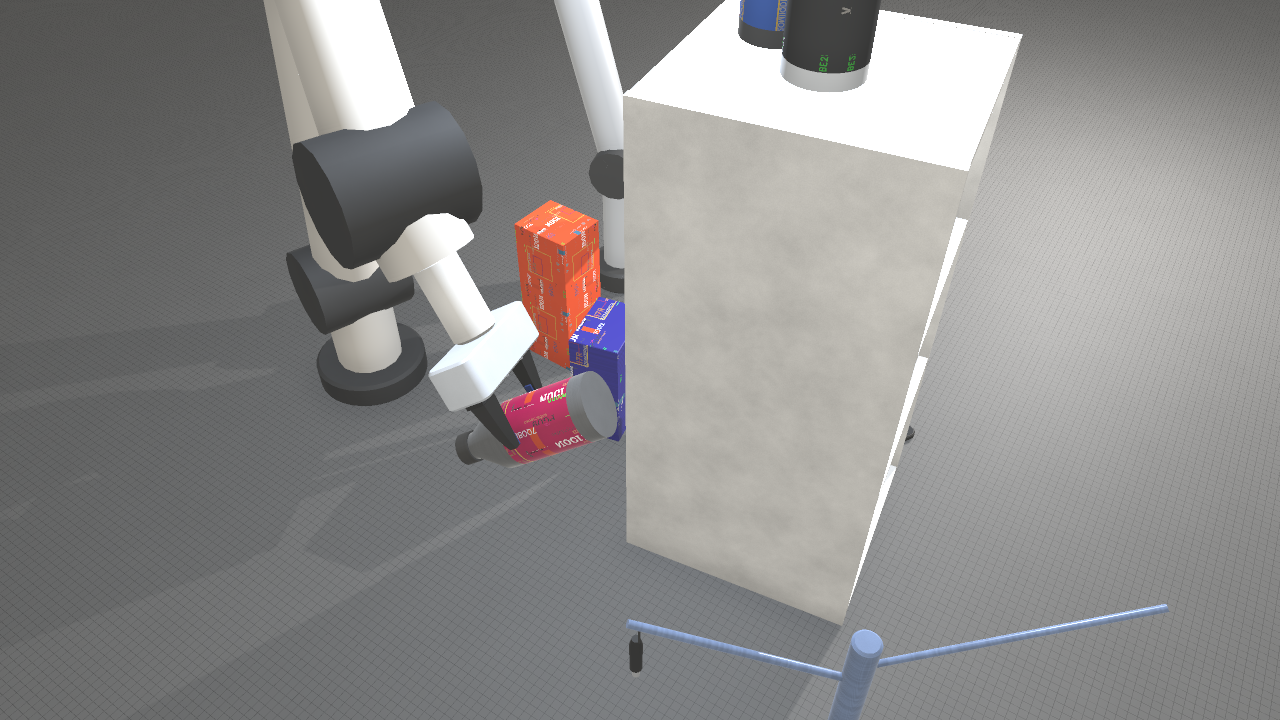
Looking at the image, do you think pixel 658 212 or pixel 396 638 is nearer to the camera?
pixel 658 212

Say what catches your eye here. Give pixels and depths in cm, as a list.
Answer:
- box [557, 274]: 114.2 cm

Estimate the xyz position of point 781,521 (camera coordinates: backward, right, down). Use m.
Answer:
(-0.894, 0.138, 0.157)

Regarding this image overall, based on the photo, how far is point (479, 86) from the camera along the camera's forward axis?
6.161 feet

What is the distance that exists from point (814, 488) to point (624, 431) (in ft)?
1.192

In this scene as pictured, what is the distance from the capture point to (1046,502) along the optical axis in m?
1.079

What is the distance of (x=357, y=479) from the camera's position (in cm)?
110.0

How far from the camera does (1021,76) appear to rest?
1.924 metres

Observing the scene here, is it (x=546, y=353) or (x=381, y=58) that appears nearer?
(x=381, y=58)

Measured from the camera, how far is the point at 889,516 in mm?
1062

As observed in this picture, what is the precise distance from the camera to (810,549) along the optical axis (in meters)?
0.901

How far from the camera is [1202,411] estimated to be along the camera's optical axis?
46.93 inches

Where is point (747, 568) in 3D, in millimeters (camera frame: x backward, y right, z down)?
(-965, 113, 219)

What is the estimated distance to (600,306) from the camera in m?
1.111

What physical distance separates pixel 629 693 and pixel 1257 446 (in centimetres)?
84.8

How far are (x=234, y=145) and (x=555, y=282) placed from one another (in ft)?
2.920

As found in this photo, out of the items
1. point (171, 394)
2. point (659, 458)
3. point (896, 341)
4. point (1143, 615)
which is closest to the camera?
point (1143, 615)

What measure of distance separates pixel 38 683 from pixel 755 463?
28.95 inches
